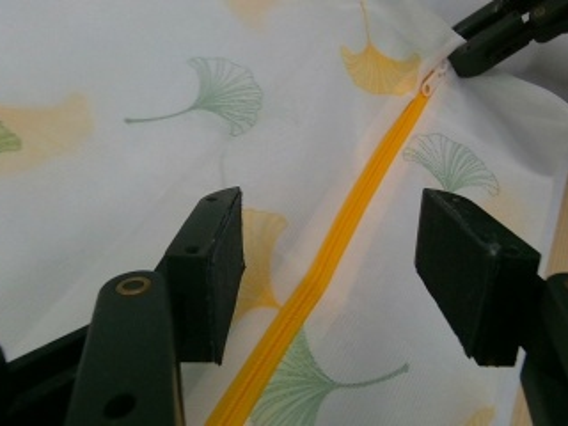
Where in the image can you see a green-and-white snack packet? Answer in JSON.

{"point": null}

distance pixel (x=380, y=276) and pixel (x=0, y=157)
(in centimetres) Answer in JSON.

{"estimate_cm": 15.9}

